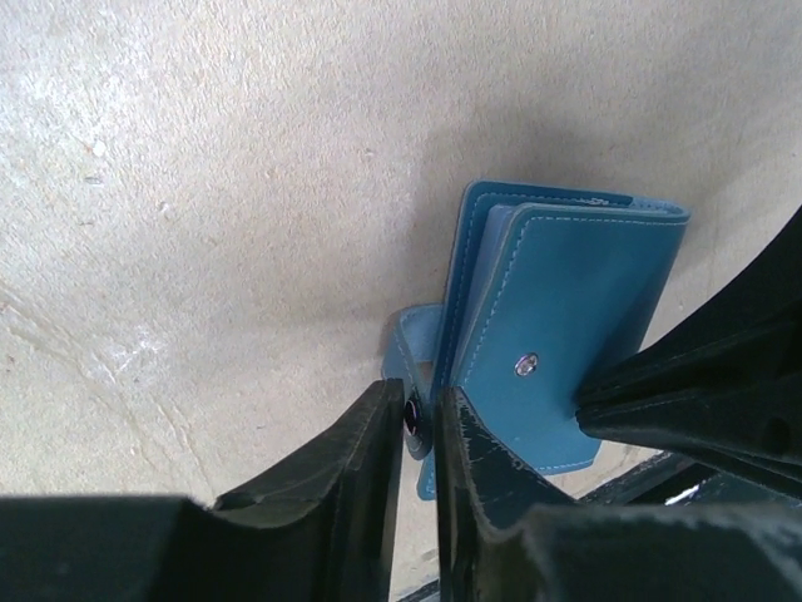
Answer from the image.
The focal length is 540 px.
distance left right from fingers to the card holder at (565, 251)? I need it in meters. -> Close to 0.039 m to the right.
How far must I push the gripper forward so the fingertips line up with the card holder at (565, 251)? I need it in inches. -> Roughly 0.9 in ahead of the tips.
